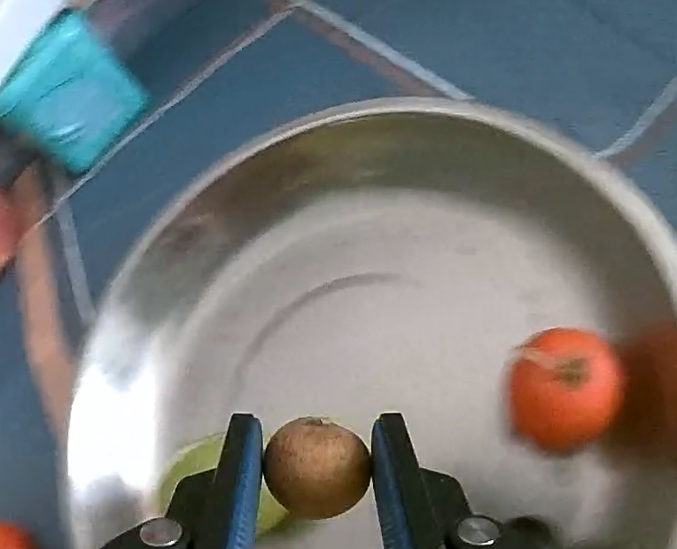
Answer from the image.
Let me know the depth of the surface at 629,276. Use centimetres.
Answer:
15.3 cm
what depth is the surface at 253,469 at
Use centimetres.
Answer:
10.1 cm
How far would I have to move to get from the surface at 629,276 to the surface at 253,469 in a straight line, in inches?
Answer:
5.0 in
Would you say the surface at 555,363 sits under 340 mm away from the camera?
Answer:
Yes
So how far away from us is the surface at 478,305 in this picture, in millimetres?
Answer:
192 mm
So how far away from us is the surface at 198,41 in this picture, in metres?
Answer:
0.346 m
